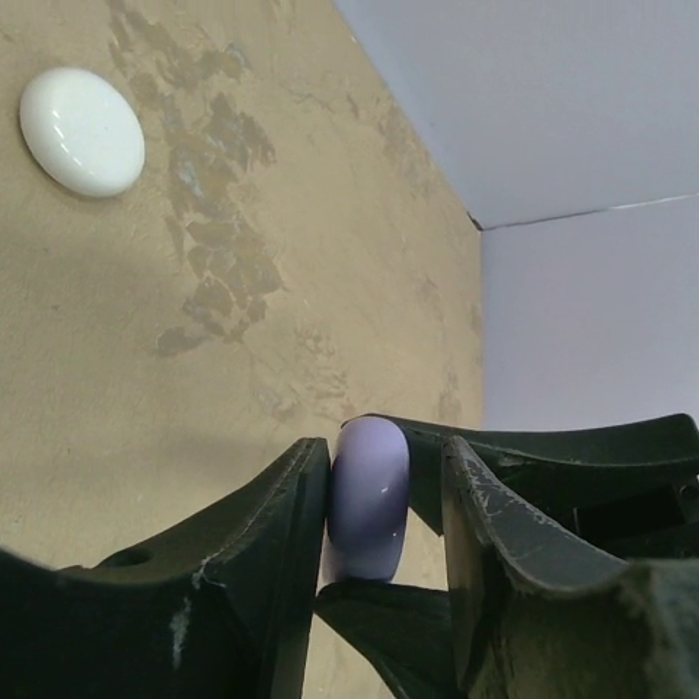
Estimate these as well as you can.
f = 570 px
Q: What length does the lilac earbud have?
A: 4.0 centimeters
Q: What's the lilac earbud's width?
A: 1.9 centimeters
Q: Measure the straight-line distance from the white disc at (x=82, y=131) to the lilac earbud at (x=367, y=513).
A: 19.0 centimeters
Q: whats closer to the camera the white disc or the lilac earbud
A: the lilac earbud
